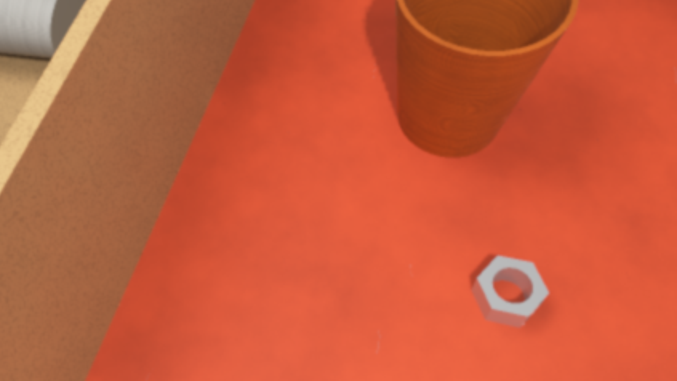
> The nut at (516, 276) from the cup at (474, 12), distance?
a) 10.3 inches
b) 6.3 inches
b
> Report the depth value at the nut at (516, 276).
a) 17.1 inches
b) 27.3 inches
a
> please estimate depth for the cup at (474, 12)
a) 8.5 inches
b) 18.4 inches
b
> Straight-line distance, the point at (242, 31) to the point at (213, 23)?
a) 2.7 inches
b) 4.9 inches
a
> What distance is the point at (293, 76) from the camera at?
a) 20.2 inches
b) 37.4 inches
a
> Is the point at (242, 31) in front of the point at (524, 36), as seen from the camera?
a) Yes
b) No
b
